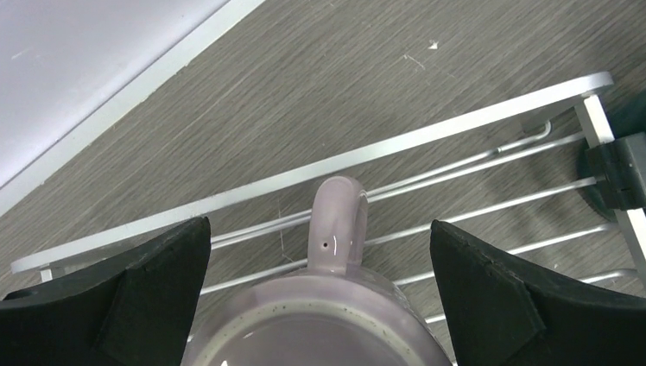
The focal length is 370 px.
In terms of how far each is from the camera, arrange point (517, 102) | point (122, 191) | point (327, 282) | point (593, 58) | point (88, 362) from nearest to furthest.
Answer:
point (88, 362) < point (327, 282) < point (517, 102) < point (593, 58) < point (122, 191)

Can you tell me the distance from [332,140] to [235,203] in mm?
109

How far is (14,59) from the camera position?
0.229m

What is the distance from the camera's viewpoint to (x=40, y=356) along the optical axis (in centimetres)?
6.2

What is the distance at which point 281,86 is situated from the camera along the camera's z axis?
0.270 meters

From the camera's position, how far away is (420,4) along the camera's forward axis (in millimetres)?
257

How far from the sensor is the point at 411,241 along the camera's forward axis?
0.801 ft

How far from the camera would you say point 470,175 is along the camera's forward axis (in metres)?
0.241

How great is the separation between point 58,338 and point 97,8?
0.237 metres

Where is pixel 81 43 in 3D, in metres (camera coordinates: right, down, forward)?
(-0.163, -0.094, 0.250)

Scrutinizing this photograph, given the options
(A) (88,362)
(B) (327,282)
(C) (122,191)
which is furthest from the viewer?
(C) (122,191)

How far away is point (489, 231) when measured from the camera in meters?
0.236

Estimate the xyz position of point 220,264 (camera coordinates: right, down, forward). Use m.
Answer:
(-0.072, 0.058, 0.265)

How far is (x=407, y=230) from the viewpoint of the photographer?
243 millimetres

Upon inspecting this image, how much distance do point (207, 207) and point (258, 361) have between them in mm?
79

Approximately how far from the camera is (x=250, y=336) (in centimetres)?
11.1

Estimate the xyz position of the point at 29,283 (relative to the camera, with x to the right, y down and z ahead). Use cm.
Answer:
(-22.8, 7.8, 28.9)

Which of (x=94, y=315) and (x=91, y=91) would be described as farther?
(x=91, y=91)

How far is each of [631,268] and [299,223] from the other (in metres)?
0.206

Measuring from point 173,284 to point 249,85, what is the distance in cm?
19.0

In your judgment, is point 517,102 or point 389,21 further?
point 389,21

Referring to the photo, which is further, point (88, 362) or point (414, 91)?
point (414, 91)

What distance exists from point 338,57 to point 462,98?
9.0cm
